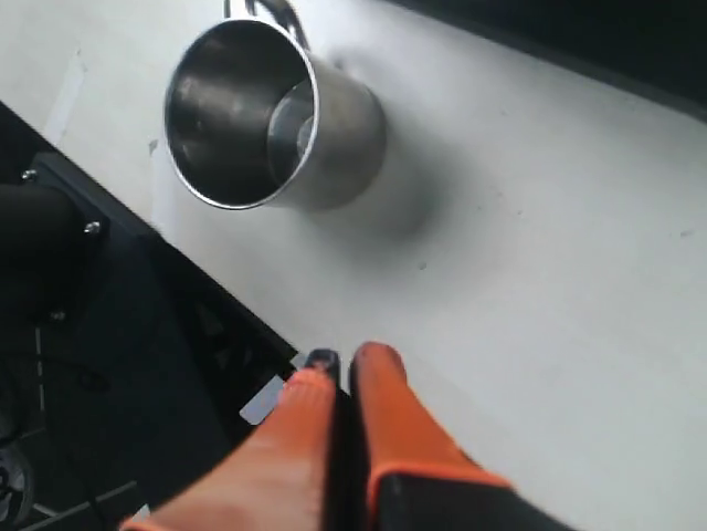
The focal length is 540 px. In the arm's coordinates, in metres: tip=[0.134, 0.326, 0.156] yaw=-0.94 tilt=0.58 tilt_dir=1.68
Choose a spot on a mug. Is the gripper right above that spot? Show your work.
Mug: at (331, 133)
Where the gripper would land: (512, 287)
Gap right in the image ≈ -0.067 m
Gap up in the image ≈ 0.070 m
Image right, in the arm's axes = (cos(yaw), sin(yaw)) = (cos(-0.94), sin(-0.94)) = (0.590, -0.808)
Image up, in the arm's axes = (-sin(yaw), cos(yaw)) = (0.808, 0.590)
Move = gap right · image right + gap up · image up = -0.067 · (0.590, -0.808) + 0.070 · (0.808, 0.590) = (0.017, 0.095) m
New position = tip + move = (0.134, 0.326) + (0.017, 0.095) = (0.151, 0.421) m
Length of the move = √(0.017² + 0.095²) = 0.097 m
Lined up (within 0.02 m)? 0.097 ≥ 0.02, so no
